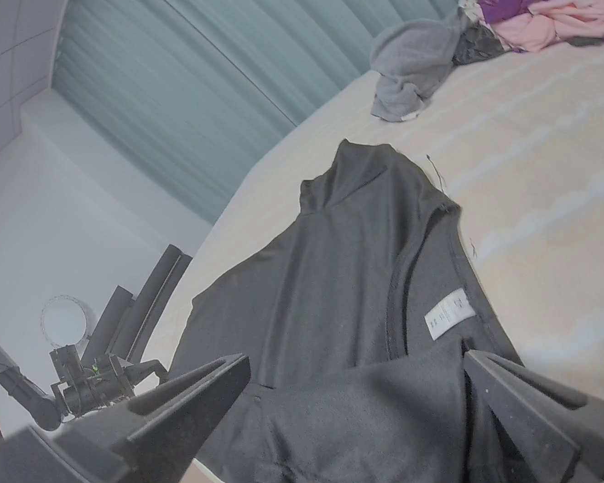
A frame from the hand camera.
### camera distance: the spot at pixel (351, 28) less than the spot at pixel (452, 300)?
no

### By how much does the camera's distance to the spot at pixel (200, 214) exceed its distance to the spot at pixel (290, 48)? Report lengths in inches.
56.8 in

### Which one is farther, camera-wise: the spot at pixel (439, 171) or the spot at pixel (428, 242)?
the spot at pixel (439, 171)

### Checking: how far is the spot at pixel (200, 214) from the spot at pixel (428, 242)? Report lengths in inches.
111.8 in

